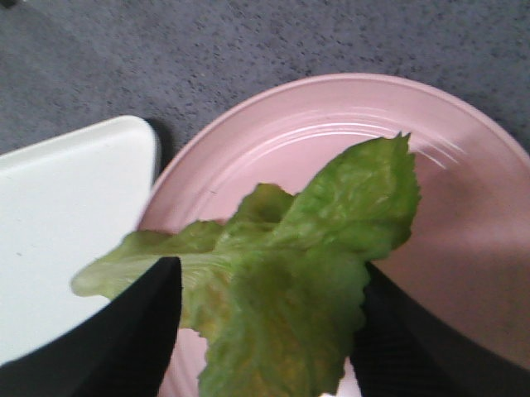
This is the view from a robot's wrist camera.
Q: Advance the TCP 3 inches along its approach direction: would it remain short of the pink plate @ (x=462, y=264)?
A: no
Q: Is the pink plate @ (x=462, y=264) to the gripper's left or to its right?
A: right
